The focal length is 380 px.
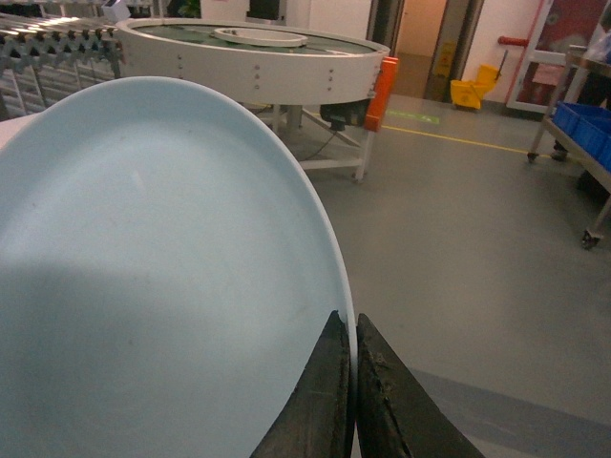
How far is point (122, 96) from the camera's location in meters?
0.135

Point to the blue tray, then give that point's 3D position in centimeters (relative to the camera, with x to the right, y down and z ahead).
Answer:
(154,277), at (-5.5, 1.4, 13.5)

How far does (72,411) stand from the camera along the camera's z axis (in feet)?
0.438

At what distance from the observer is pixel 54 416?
0.134m

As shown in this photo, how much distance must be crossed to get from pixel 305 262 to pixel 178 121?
74 mm

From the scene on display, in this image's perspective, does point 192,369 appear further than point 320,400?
Yes

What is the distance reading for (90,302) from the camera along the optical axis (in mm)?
142

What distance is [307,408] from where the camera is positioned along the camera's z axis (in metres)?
0.067

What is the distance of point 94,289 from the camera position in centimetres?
14.2

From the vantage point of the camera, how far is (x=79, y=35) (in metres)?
2.031

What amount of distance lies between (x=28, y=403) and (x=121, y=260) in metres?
0.059

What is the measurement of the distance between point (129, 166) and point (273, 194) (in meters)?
0.062

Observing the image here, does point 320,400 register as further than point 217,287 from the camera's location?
No

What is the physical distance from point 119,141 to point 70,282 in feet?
0.187

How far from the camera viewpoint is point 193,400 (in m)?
0.120

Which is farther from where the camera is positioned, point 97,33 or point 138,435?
point 97,33

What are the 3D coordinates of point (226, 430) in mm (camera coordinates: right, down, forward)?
(-24, 56, 111)

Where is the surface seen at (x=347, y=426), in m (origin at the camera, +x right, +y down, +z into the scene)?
(0.008, 0.041, 0.083)
